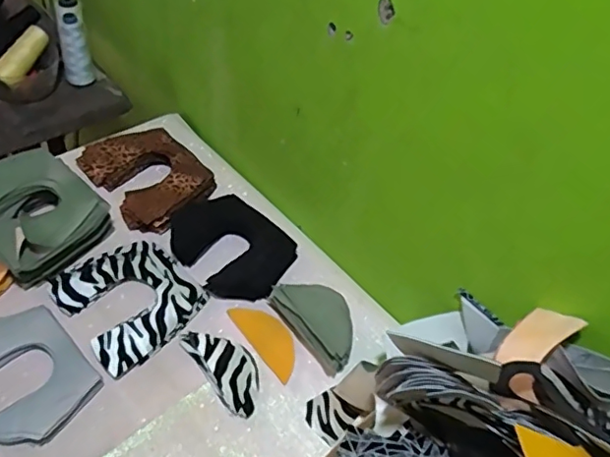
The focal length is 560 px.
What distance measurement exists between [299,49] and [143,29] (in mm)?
380

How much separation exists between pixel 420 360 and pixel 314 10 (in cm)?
37.3

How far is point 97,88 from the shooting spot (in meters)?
0.935

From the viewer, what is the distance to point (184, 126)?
35.69 inches

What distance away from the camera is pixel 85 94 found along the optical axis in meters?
0.931

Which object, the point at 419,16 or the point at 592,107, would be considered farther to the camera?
the point at 419,16

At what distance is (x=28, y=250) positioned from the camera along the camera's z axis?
2.078ft

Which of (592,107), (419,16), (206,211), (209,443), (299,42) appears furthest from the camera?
(206,211)

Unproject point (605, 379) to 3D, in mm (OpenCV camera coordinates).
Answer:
(259, 131, 488)

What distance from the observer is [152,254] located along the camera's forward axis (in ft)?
2.340

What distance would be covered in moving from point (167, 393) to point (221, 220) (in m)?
0.251

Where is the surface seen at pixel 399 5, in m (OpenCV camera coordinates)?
(0.085, -0.201, 0.521)

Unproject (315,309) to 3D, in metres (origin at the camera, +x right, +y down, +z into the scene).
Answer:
(0.012, 0.096, 0.666)

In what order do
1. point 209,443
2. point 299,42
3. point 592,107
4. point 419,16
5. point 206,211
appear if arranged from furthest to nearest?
point 206,211 > point 299,42 > point 209,443 > point 419,16 > point 592,107

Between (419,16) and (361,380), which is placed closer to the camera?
(419,16)

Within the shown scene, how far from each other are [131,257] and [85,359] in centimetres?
14.8

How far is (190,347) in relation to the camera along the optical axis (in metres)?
0.633

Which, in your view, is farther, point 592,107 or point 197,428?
point 197,428

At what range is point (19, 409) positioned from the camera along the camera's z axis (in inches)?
21.82

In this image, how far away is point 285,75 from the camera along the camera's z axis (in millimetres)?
679

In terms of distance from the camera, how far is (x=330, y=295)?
0.676m

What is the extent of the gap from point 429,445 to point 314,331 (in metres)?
0.200

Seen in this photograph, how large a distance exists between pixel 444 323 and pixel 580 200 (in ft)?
0.651
